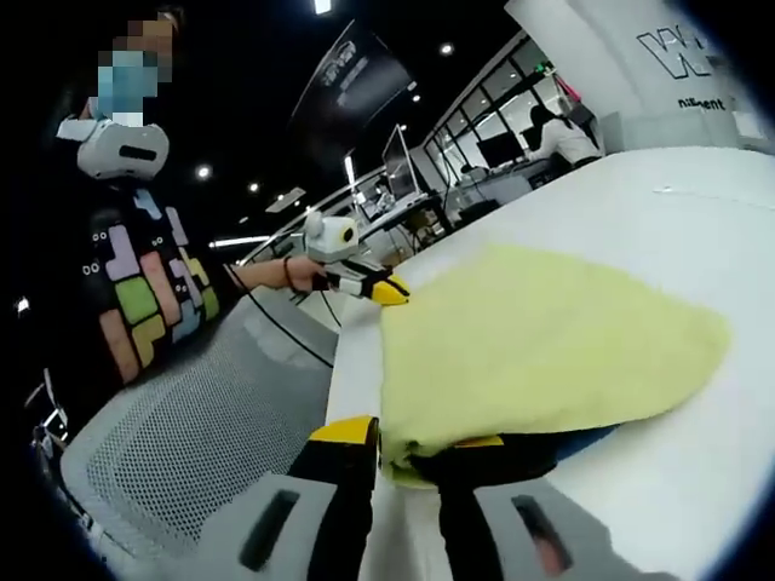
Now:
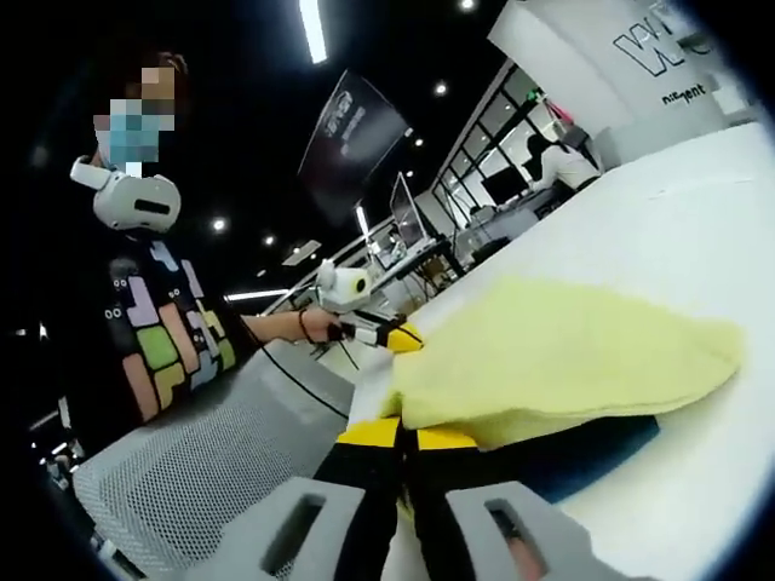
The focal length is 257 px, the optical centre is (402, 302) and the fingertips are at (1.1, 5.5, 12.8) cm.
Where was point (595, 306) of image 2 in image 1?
[594, 284]
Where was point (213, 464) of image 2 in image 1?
[199, 420]
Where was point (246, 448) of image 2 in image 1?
[231, 400]
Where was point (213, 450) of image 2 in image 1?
[199, 406]
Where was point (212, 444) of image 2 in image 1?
[197, 399]
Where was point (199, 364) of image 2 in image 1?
[180, 316]
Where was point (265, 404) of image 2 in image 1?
[249, 353]
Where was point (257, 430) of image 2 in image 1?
[242, 380]
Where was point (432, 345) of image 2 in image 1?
[419, 301]
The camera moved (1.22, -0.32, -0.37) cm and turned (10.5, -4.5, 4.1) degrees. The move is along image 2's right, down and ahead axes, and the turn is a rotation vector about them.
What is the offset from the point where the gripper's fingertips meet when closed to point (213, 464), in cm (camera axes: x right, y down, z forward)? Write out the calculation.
Same point in image 1: (199, 420)
Lens distortion: too large to triangulate
Depth ≈ 14.9 cm
Right of the camera ≈ -17.2 cm
Down from the camera ≈ 14.7 cm
Offset = (right, down, depth) - fingertips = (-17.2, 14.7, 14.9) - (1.1, 5.5, 12.8) = (-18.3, 9.2, 2.1) cm
Is that point where the fingertips would close? no
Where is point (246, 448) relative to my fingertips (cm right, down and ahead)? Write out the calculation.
Same point in image 1: (231, 400)
Lens distortion: too large to triangulate
Depth ≈ 19.2 cm
Right of the camera ≈ -15.8 cm
Down from the camera ≈ 14.8 cm
Offset = (right, down, depth) - fingertips = (-15.8, 14.8, 19.2) - (1.1, 5.5, 12.8) = (-16.9, 9.3, 6.4) cm
Is that point where the fingertips would close? no
